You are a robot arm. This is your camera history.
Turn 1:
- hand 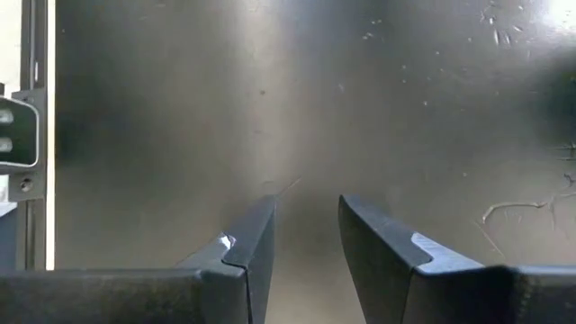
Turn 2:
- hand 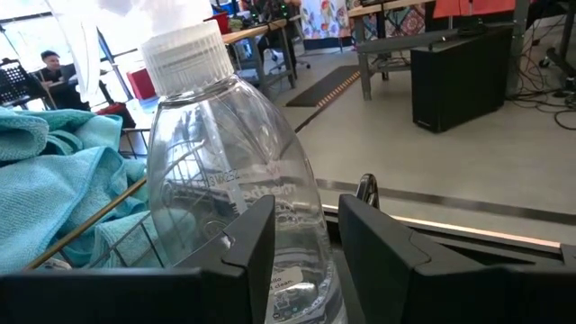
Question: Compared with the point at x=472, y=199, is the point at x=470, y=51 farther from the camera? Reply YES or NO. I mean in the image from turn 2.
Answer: YES.

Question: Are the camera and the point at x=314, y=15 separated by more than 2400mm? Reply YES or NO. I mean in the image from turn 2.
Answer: YES.

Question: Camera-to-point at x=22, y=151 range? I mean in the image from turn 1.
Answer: The point at x=22, y=151 sits about 182mm away.

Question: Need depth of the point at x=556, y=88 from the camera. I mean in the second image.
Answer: Around 2215mm.

